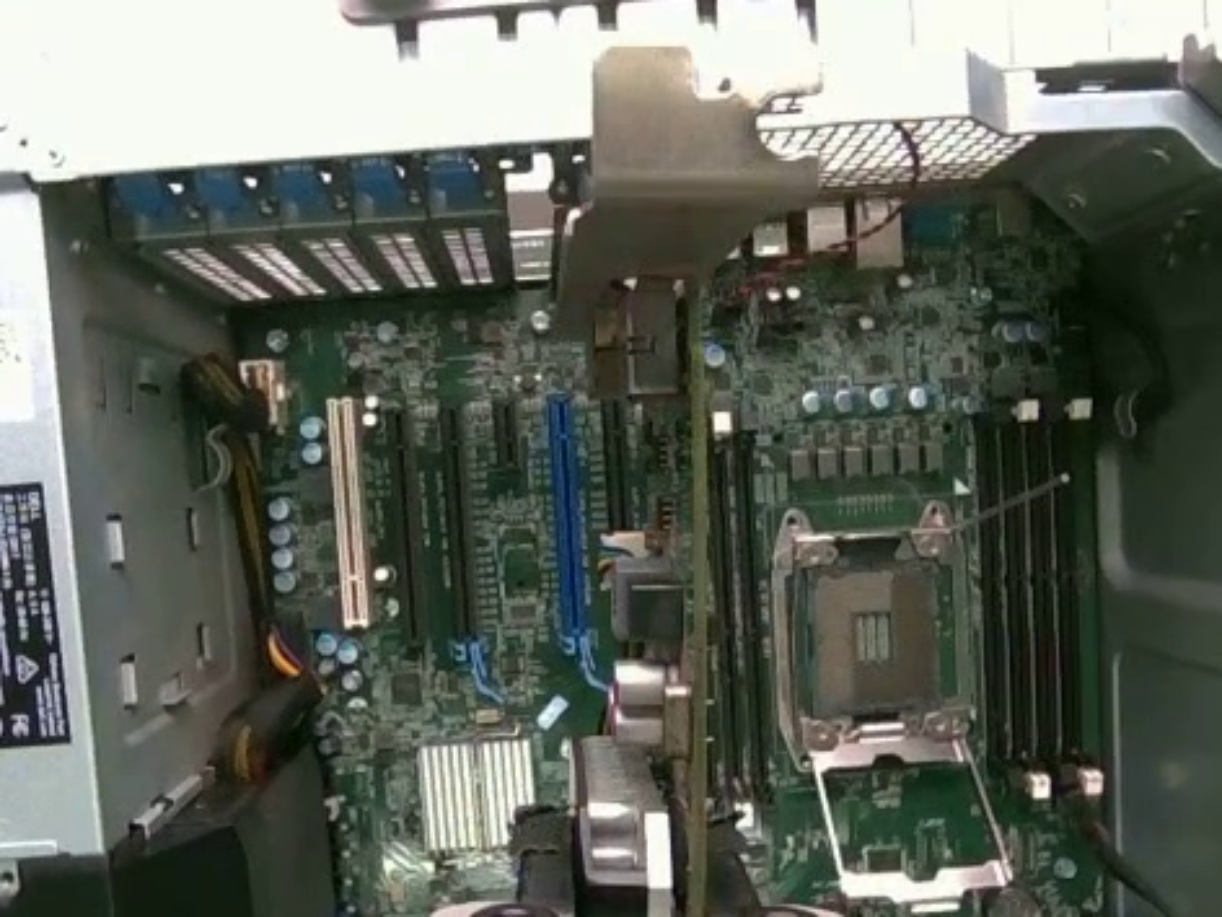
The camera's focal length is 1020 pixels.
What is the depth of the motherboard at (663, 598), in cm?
39.7
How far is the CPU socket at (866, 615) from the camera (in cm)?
39.0
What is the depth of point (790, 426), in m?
0.39
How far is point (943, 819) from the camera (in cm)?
40.3
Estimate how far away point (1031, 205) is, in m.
0.37
